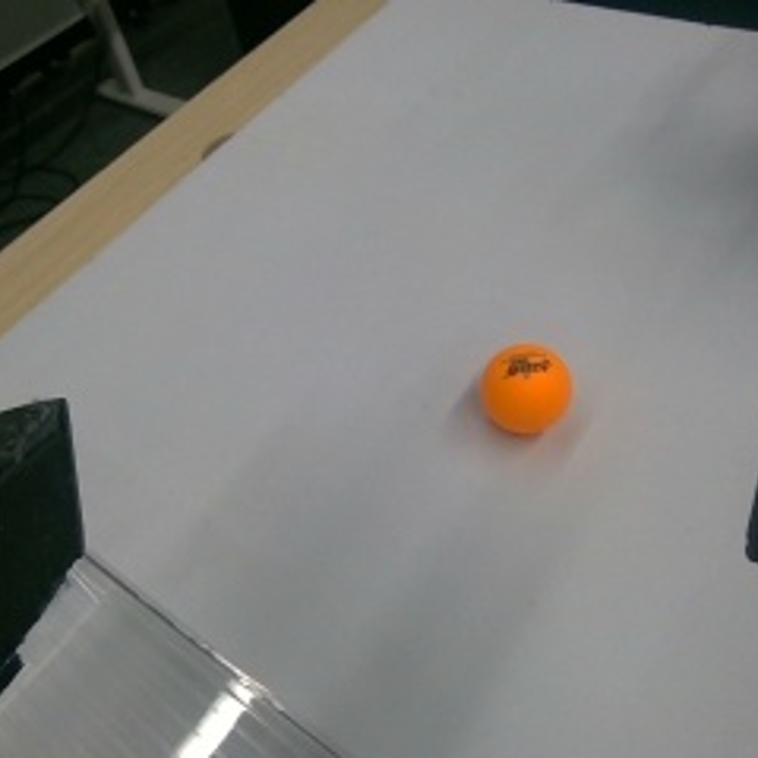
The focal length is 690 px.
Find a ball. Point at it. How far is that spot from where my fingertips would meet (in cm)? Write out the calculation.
Where the fingertips would meet: pixel (412, 424), depth ≈ 11.4 cm
Ball: pixel (525, 390), depth ≈ 29.3 cm
Forward = object depth − fingertip depth = 29.3 − 11.4 = 17.9 cm
Right of the fingertips ≈ 6.4 cm
Down from the fingertips ≈ -0.3 cm
Distance = √(forward² + right² + down²) = √(17.9² + 6.4² + (-0.3)²) = 19.0 cm
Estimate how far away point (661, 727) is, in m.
0.244
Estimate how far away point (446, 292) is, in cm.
38.2
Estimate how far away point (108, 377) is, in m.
0.379
